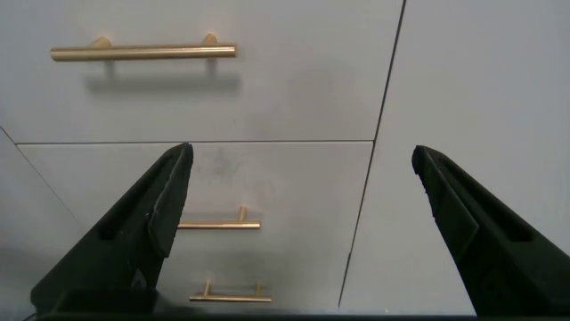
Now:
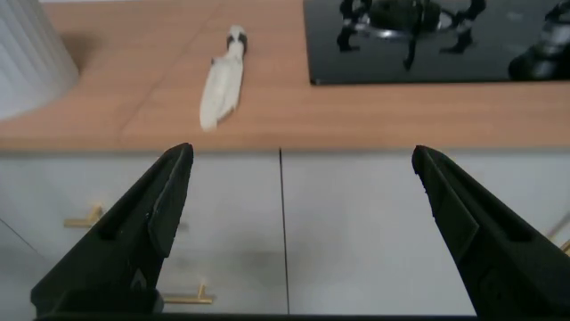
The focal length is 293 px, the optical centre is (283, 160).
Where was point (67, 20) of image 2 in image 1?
out of view
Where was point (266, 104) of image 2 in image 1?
out of view
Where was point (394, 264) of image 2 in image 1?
[501, 184]
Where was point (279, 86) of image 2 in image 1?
out of view
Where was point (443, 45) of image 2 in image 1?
out of view
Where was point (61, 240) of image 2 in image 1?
[32, 133]
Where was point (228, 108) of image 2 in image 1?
out of view
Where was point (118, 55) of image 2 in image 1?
out of view
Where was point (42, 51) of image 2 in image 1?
out of view
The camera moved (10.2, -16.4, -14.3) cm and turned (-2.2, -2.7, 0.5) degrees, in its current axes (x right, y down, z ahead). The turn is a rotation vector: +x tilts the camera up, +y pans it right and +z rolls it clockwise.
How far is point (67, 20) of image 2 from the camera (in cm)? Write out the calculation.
In image 1: out of view, so can't triangulate
Estimated depth ≈ 51.7 cm
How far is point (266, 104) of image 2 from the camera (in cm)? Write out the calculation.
In image 1: out of view, so can't triangulate
Estimated depth ≈ 31.1 cm
